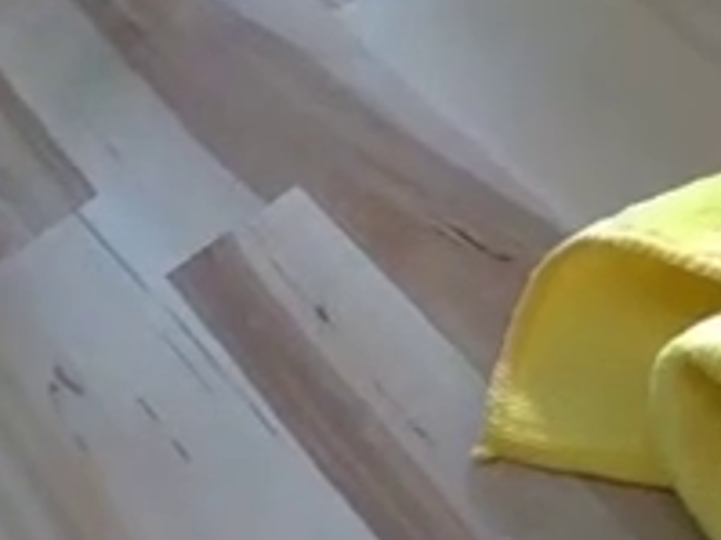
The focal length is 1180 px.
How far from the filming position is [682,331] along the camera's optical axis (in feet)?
0.835

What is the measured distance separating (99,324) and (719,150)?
0.169 metres

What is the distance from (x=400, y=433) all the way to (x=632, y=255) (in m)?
0.068

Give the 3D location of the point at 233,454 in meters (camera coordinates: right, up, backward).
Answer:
(-0.031, -0.045, -0.286)

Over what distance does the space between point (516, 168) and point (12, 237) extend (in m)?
0.145

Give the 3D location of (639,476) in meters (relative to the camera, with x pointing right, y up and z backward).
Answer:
(0.062, -0.046, -0.255)

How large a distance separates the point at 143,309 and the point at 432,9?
125 mm

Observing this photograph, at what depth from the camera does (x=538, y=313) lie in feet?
0.906

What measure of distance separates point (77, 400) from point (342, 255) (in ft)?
0.256

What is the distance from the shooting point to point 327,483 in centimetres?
27.5

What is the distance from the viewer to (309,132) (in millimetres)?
342

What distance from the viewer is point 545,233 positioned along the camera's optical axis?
0.303m

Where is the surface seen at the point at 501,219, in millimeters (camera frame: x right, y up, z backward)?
(37, 12, -309)

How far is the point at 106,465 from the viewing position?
0.292 metres

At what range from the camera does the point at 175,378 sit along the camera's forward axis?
0.303 m

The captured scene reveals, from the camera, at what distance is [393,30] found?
359 millimetres

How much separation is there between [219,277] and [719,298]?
135 mm

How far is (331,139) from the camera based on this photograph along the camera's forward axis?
1.113 feet
